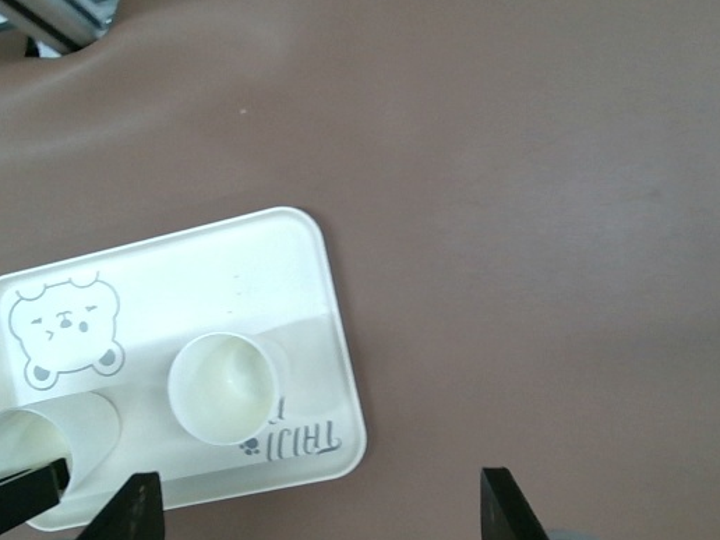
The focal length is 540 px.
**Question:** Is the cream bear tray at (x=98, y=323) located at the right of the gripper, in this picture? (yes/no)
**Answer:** No

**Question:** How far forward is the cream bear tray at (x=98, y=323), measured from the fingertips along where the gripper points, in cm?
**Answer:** Estimated 30 cm.

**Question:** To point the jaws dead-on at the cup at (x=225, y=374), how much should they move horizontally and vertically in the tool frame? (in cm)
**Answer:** Go 9 cm left and 5 cm down.

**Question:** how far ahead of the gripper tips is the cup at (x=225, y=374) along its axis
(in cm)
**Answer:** 27 cm or so.

